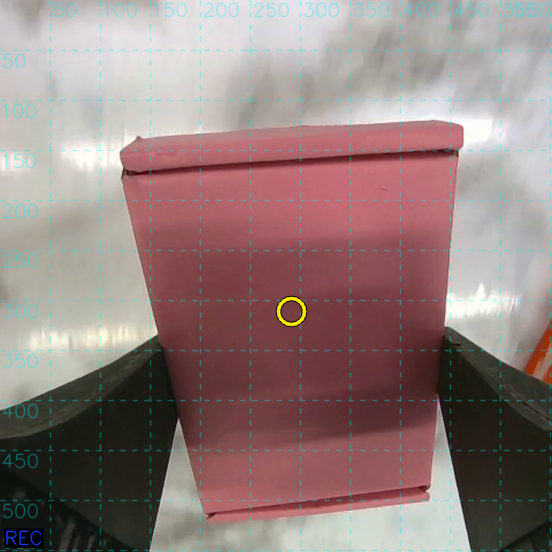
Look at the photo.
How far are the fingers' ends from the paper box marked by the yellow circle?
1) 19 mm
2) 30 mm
2
